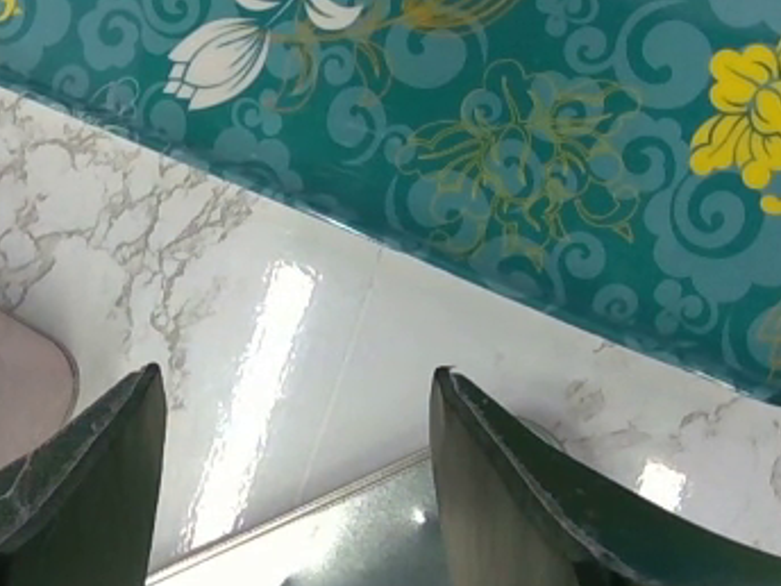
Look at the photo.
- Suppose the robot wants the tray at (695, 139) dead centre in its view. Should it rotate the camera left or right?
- right
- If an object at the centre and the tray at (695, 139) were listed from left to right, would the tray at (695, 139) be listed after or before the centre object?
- after
